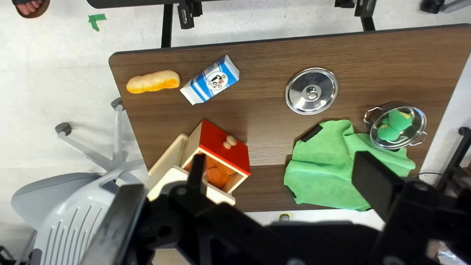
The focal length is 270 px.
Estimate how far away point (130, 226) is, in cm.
9.1
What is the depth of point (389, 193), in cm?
12.8
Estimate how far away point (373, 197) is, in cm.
14.1
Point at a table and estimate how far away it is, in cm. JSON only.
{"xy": [265, 141], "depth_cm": 58.2}
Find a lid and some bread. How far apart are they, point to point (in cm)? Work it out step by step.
Lid: at (311, 96), depth ≈ 51.2 cm
Bread: at (152, 81), depth ≈ 48.6 cm
Gap across the image ≈ 29.3 cm
Depth gap = 51.2 - 48.6 = 2.6 cm
Distance = √(gap across the image² + depth gap²) = √(29.3² + 2.6²) = 29.4 cm
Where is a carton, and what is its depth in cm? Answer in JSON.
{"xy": [215, 80], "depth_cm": 46.3}
